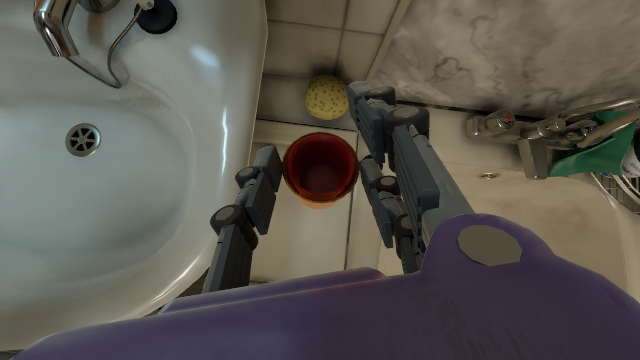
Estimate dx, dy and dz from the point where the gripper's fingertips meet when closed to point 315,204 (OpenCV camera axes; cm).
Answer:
(-0.1, 2.9, 1.8)

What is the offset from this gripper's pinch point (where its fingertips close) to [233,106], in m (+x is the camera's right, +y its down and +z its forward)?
(-0.087, -0.065, 0.091)

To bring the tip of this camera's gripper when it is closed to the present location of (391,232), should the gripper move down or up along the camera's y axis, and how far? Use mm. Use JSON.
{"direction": "down", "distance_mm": 38}

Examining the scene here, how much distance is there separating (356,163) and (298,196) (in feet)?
0.158

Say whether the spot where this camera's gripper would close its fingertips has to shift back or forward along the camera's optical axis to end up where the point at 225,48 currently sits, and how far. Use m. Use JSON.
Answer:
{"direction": "forward", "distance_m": 0.098}

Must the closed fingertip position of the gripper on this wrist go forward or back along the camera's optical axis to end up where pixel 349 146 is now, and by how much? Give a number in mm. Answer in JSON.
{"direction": "forward", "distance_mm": 24}

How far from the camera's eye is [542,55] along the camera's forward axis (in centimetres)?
34.0

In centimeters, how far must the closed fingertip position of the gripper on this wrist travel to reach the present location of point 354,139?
30.9

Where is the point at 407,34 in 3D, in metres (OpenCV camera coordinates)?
(0.125, -0.207, 0.329)

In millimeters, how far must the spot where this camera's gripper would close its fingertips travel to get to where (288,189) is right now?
296

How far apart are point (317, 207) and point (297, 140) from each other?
0.055 metres

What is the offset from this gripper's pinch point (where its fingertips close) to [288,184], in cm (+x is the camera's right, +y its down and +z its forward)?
(-2.0, 1.4, 1.2)

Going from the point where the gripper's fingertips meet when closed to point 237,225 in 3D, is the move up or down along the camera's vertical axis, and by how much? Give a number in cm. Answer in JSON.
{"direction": "down", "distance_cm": 3.1}

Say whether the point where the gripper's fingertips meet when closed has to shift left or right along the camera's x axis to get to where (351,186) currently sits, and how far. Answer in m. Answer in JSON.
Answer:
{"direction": "right", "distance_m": 0.024}

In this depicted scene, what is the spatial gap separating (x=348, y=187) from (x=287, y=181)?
0.147ft

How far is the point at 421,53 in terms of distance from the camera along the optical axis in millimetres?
364

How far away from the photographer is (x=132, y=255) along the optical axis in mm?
289

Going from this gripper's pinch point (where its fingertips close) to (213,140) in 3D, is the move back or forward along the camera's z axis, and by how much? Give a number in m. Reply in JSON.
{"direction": "forward", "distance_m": 0.087}

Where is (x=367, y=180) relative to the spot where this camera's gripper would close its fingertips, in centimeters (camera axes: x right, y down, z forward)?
(3.2, 1.2, 0.0)

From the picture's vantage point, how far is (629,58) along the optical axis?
1.074 ft
